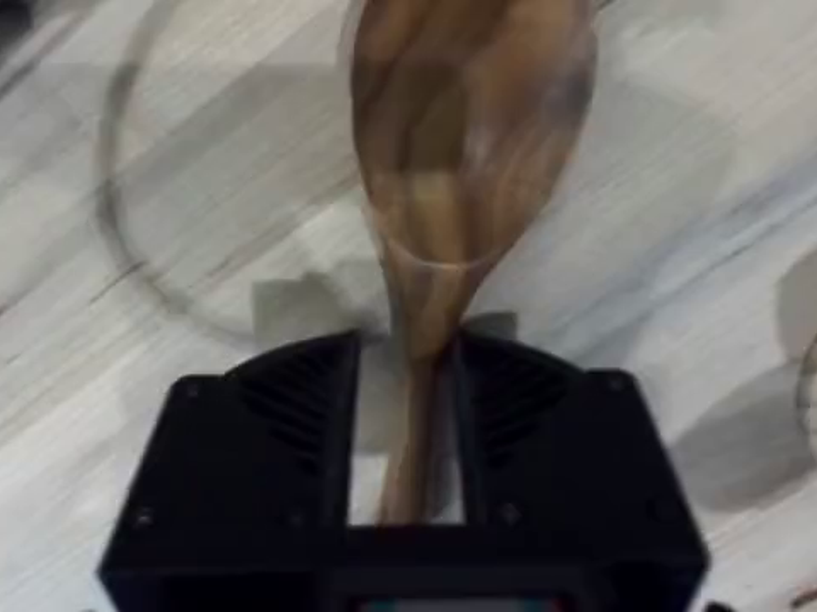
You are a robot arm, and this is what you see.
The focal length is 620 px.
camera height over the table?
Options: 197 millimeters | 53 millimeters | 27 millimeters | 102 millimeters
197 millimeters

